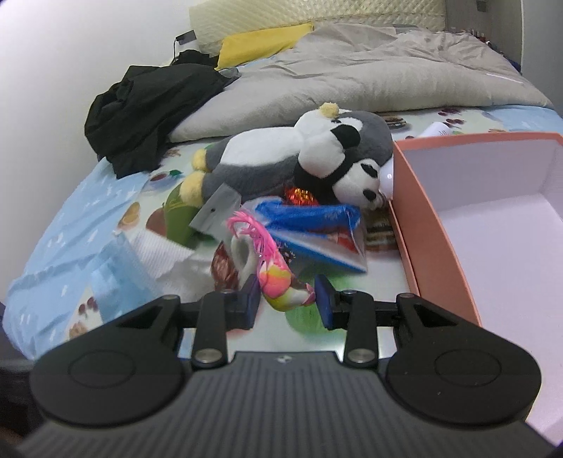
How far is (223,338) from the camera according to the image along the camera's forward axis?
0.210 ft

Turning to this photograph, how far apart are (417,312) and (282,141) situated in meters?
0.316

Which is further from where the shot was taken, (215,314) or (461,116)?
(461,116)

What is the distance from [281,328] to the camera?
0.268 m

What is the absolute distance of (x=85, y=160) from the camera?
3.718ft

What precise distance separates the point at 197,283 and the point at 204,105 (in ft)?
1.908

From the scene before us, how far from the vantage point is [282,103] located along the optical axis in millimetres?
555

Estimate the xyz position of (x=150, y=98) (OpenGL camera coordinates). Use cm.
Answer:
(-38.8, 33.9, -61.7)

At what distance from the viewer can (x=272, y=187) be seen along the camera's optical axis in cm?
33.6

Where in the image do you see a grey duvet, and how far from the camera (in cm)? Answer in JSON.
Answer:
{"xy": [352, 70], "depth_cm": 57.1}

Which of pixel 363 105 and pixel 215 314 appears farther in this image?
pixel 363 105

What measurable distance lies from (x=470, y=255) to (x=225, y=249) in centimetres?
31.2

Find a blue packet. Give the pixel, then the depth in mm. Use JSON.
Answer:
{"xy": [316, 218], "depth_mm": 284}

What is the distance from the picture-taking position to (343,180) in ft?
0.962

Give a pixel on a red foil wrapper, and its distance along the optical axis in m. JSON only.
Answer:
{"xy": [301, 195], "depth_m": 0.315}

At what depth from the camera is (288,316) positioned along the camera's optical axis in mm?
278

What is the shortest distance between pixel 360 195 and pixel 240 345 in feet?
0.709

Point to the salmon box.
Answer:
[439, 218]

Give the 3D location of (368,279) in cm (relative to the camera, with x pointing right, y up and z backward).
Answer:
(9.7, -7.2, -28.9)

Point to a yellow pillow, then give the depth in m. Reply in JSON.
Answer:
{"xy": [263, 42], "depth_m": 1.397}

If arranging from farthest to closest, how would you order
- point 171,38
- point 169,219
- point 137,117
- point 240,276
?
point 171,38, point 137,117, point 169,219, point 240,276

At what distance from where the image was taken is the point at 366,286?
283mm
